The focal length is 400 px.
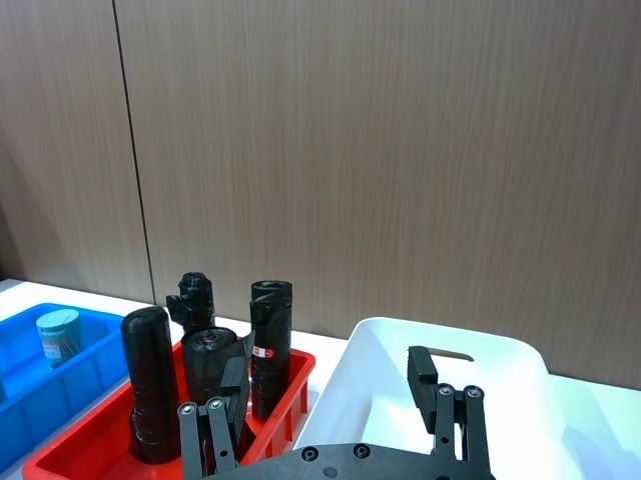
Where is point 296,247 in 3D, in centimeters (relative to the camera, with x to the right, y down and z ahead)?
(-3.4, 1.1, 62.1)

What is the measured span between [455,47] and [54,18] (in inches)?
24.53

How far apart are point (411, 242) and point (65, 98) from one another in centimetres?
62.7

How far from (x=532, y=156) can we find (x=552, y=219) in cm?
8.5

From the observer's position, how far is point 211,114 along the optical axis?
600 mm

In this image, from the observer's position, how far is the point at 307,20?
1.700 ft

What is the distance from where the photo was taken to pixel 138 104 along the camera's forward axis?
2.076ft

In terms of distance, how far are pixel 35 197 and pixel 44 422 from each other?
1.638ft

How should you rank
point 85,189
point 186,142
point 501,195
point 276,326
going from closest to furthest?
point 276,326 → point 501,195 → point 186,142 → point 85,189

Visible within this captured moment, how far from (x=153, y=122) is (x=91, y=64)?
0.141 meters

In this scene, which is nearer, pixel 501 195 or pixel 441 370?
pixel 441 370

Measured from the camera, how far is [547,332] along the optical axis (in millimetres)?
540

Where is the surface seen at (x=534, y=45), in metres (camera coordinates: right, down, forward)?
(0.247, -0.224, 0.447)

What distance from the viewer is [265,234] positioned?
2.072 feet

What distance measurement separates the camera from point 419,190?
21.17 inches

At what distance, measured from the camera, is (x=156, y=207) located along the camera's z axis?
0.680 metres

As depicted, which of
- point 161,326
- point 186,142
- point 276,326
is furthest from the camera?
point 186,142

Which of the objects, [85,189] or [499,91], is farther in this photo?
[85,189]

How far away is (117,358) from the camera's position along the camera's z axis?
52.1 centimetres

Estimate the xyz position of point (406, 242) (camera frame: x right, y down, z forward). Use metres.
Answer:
(0.125, 0.002, 0.565)

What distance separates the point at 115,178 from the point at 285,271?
0.346 meters

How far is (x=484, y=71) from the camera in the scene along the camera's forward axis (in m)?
0.471
